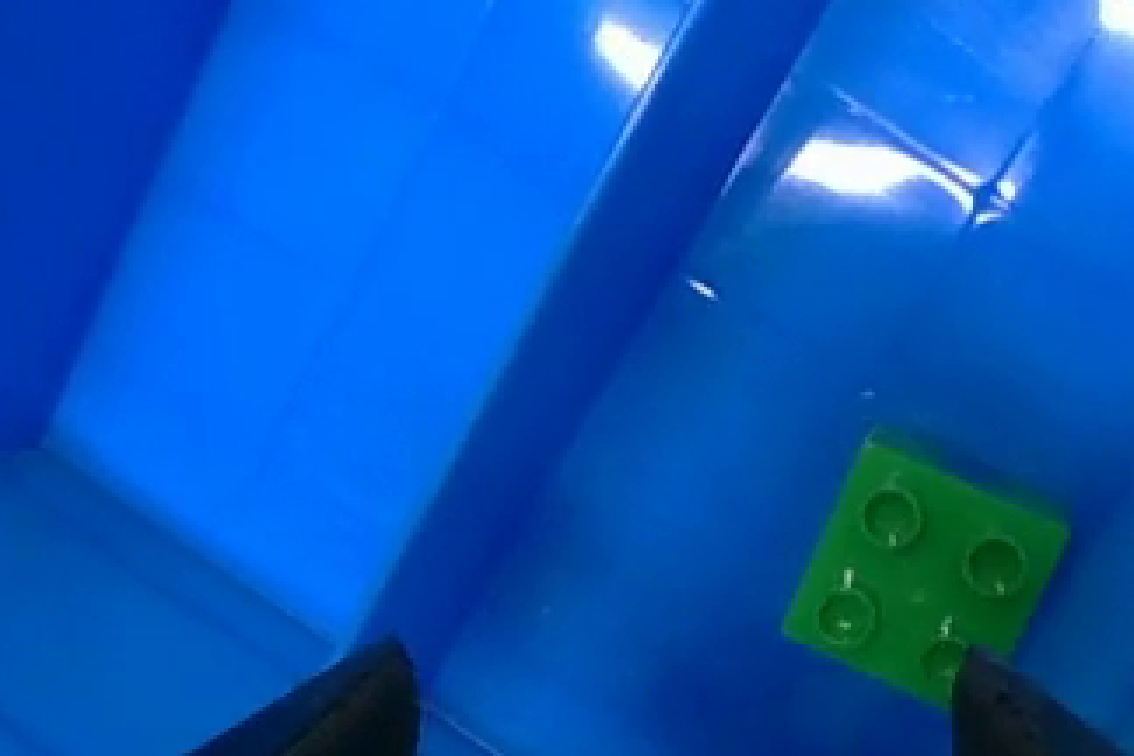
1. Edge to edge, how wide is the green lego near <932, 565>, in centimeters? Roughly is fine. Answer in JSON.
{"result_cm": 3}
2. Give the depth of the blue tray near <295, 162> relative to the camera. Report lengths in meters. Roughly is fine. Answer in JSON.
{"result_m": 0.22}
